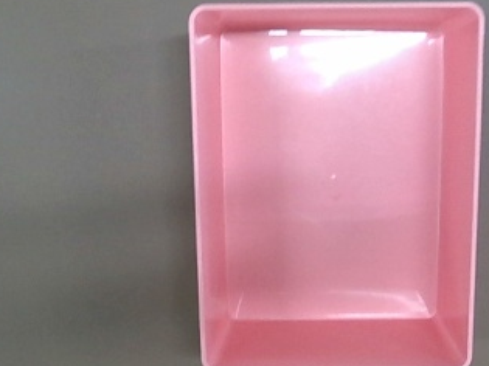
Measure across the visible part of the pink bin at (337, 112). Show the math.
Actual size ≈ 24.2 cm
Edge pixels: (196, 189), (477, 186)
Apparent size = √((477 − 196)² + (189 − 186)²) = 281 px
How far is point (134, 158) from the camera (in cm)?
60.5
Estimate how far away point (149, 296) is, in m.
0.628
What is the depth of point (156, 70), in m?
0.590
